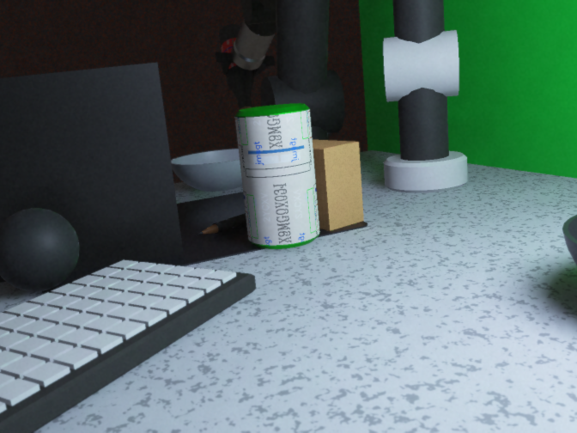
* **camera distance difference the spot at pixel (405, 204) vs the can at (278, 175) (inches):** 5.9
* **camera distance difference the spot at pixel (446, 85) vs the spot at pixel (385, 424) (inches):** 16.9
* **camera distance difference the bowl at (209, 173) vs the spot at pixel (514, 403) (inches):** 20.8
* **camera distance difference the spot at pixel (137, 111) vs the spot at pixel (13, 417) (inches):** 9.7
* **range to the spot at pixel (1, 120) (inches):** 19.5
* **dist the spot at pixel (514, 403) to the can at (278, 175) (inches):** 11.5
